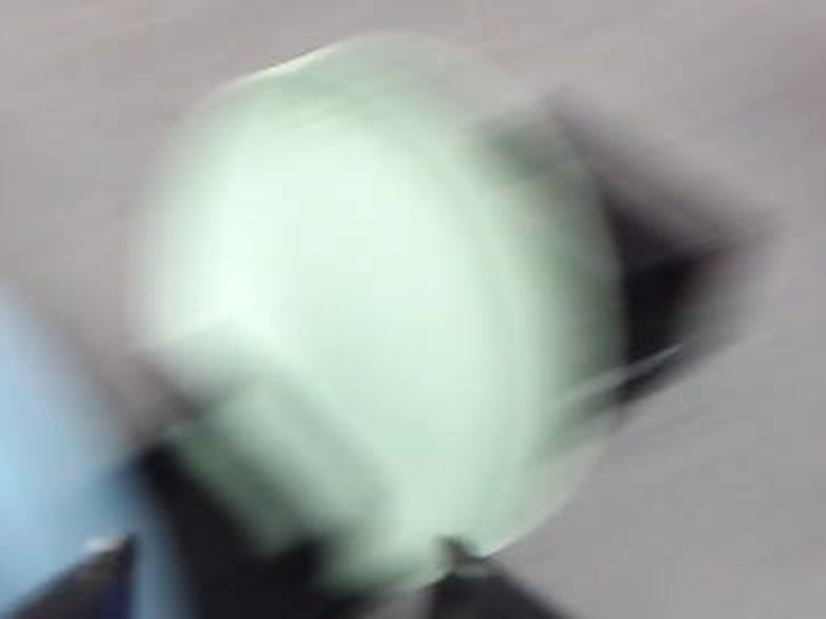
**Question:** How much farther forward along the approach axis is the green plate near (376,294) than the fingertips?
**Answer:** That'd be 0.277 m.

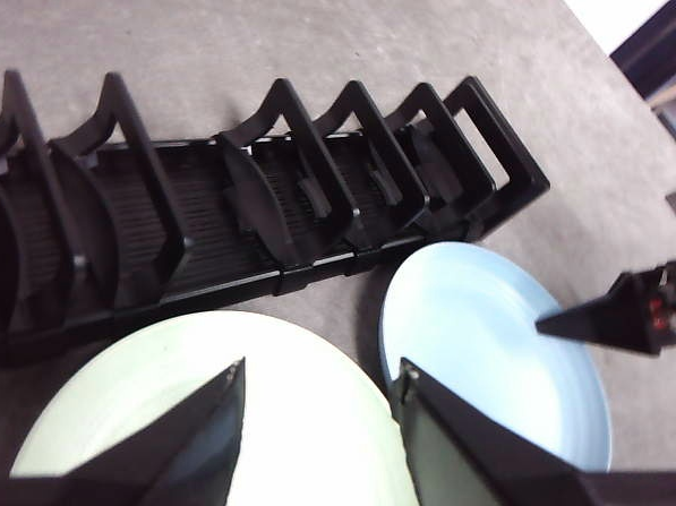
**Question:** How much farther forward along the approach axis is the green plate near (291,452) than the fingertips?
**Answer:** That'd be 0.128 m.

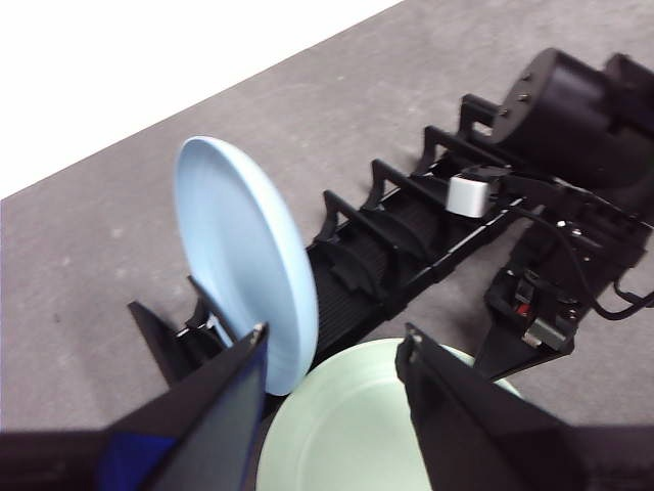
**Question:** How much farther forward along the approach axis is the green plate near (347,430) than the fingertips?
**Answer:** That'd be 0.189 m.

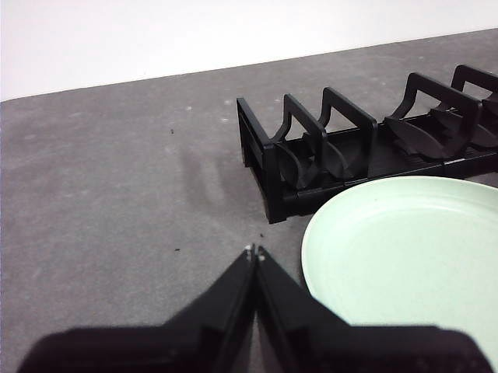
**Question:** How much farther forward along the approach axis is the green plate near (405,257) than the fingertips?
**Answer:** That'd be 0.133 m.

